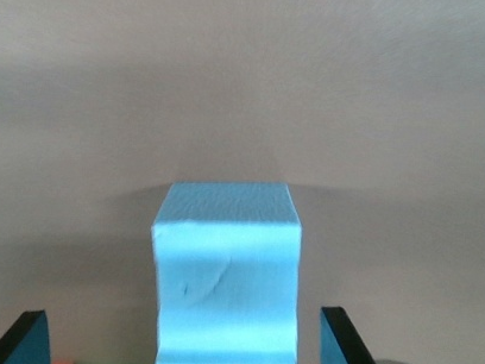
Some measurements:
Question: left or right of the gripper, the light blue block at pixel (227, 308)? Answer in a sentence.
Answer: The light blue block at pixel (227, 308) is positioned to the gripper's right.

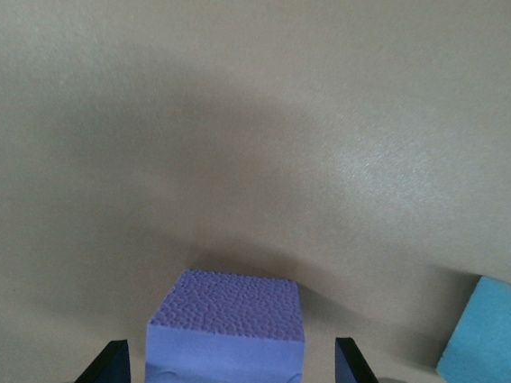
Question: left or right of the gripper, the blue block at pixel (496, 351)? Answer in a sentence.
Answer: The blue block at pixel (496, 351) is positioned to the gripper's right.

